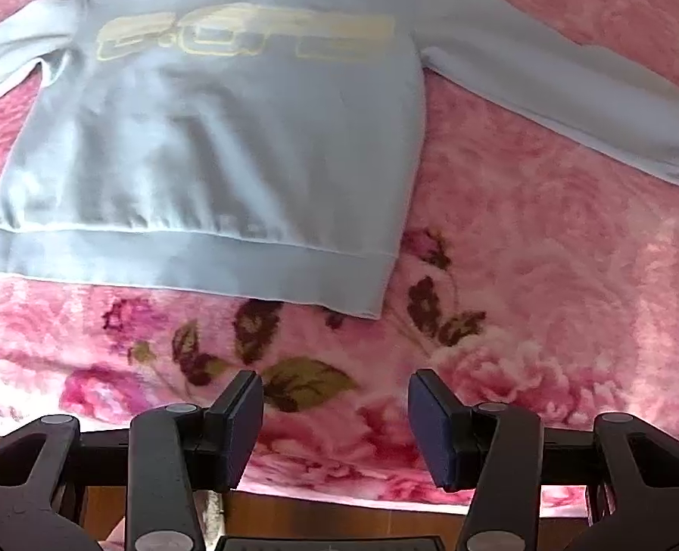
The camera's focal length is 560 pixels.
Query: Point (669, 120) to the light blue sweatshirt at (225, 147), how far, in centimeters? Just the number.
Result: 48.2
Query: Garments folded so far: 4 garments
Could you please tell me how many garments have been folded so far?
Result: So far, 4 garments have been folded.
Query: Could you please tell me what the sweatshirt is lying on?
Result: On a pink floral blanket
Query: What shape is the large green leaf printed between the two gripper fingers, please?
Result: Oval with a pointed tip
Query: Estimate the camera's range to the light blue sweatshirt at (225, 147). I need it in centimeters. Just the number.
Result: 54.7
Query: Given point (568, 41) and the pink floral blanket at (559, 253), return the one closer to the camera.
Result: pink floral blanket at (559, 253)
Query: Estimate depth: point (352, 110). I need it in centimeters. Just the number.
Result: 56.2
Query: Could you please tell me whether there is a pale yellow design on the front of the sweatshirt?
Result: Yes, there is a pale yellow design across its front.
